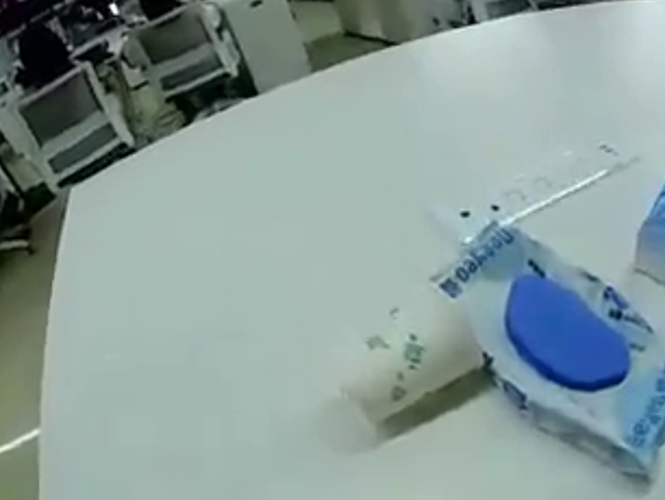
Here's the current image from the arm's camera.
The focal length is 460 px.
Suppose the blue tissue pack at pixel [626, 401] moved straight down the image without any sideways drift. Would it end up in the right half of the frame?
yes
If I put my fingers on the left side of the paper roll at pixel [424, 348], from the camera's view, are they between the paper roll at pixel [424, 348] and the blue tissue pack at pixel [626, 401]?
no
